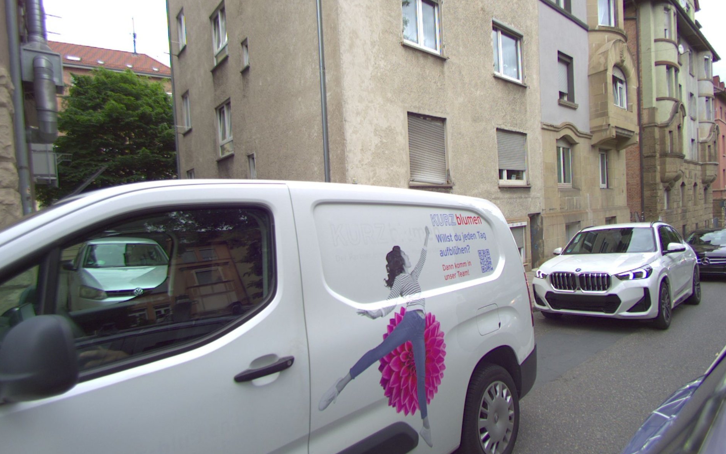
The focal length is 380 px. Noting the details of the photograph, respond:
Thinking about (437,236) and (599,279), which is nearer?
(437,236)

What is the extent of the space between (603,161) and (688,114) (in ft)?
52.1

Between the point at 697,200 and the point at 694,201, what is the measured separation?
55cm

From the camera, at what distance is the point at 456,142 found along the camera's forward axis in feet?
32.9

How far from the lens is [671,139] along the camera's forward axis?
22.1 m

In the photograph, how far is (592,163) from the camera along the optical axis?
15.9 meters

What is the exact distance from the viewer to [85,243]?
1.21 meters

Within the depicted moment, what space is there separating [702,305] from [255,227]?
8907 millimetres

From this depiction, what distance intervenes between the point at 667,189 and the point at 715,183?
1555 cm

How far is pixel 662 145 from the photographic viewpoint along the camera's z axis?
22.2 metres

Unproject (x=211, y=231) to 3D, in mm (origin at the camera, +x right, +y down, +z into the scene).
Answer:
(-581, 15, 1453)

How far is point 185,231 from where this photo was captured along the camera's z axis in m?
1.39

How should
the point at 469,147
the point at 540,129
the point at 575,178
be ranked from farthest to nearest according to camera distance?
the point at 575,178 > the point at 540,129 > the point at 469,147

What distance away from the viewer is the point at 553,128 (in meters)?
13.6

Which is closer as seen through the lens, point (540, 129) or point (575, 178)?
point (540, 129)

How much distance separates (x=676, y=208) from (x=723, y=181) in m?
19.3

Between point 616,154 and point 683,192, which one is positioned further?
point 683,192

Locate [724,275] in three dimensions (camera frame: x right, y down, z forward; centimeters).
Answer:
(1026, 133, 1095)

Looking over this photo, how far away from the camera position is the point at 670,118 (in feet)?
72.9

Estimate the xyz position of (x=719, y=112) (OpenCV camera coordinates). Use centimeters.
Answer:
(2882, -895, 3106)

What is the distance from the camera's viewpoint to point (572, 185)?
1520 cm

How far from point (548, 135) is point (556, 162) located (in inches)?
42.7

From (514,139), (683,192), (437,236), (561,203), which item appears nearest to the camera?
(437,236)
